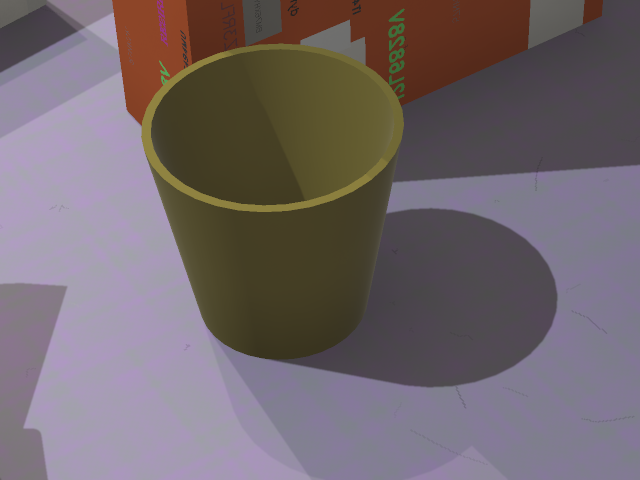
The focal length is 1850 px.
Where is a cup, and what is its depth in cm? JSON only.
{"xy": [276, 155], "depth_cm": 62.8}
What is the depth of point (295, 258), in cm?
56.7
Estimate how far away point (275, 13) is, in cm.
63.7
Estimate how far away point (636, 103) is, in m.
0.700
